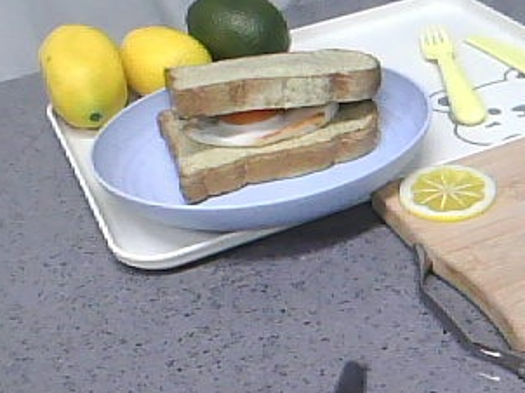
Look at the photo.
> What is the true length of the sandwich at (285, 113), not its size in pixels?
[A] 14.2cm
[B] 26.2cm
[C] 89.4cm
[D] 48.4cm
[A] 14.2cm
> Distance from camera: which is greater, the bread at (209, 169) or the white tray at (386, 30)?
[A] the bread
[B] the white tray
[B] the white tray
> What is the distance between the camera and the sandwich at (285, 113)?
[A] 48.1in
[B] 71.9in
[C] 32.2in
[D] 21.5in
[D] 21.5in
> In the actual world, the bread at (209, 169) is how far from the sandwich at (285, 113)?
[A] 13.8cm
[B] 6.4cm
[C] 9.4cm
[B] 6.4cm
